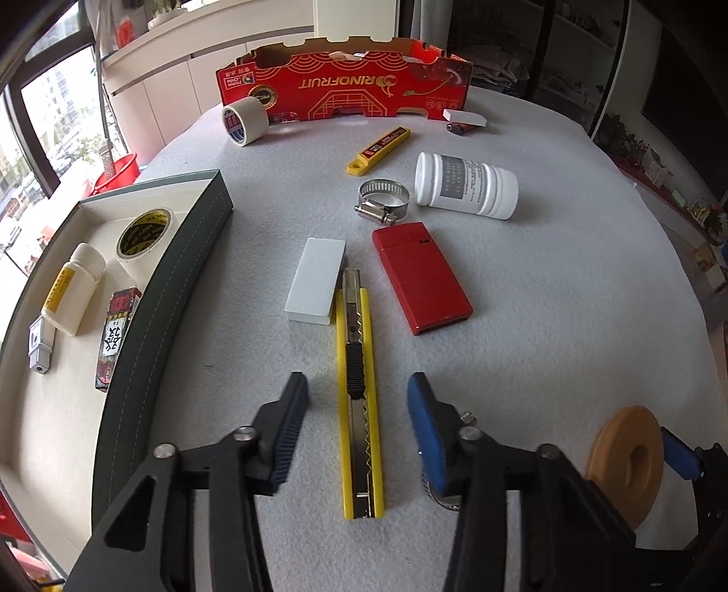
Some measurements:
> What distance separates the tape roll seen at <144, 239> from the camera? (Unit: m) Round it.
Approximately 0.15 meters.
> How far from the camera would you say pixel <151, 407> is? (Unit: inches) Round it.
Maybe 4 inches.
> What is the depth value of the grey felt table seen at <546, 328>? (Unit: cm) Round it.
Around 14 centimeters.
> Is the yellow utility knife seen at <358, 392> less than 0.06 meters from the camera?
no
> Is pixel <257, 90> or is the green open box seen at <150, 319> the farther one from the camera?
It's pixel <257, 90>.
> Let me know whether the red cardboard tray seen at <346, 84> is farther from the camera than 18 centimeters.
yes
